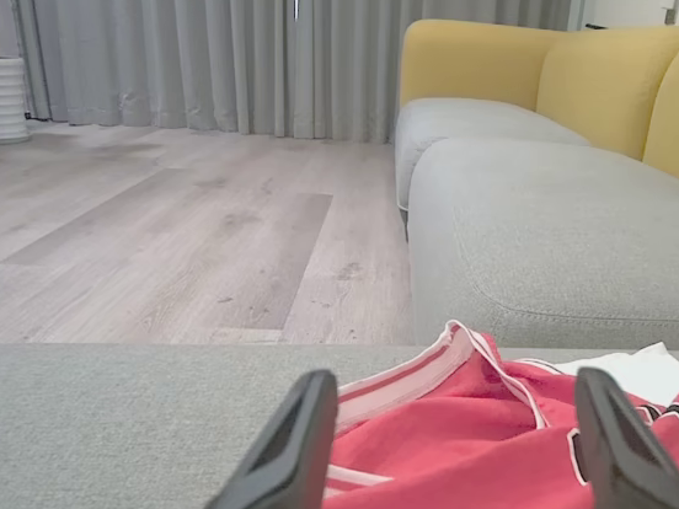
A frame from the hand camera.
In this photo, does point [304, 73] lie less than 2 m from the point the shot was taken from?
nope
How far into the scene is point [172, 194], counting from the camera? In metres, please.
2.28 m
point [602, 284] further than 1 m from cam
nope
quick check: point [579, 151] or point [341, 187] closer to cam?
point [579, 151]
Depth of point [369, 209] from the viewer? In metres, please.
2.19 m
